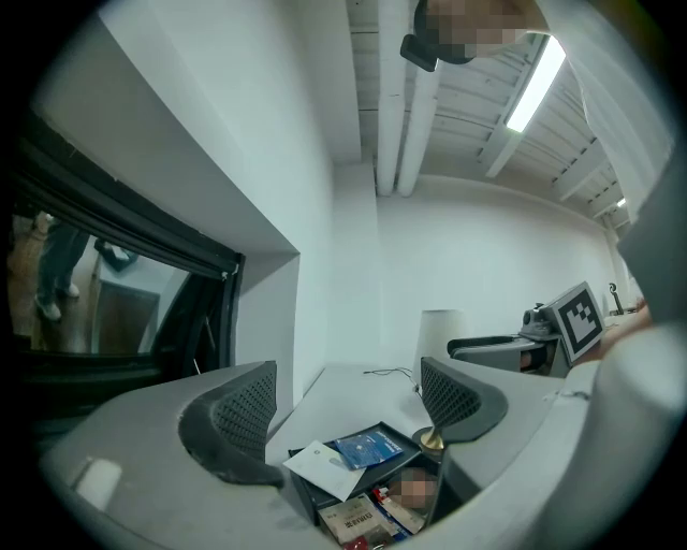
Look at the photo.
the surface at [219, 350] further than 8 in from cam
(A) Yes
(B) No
(A) Yes
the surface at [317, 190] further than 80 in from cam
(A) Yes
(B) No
(B) No
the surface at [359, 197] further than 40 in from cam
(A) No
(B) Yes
(B) Yes
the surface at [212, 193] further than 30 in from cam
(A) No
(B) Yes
(A) No
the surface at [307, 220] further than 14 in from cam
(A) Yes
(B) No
(A) Yes
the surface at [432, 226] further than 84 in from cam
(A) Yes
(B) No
(B) No
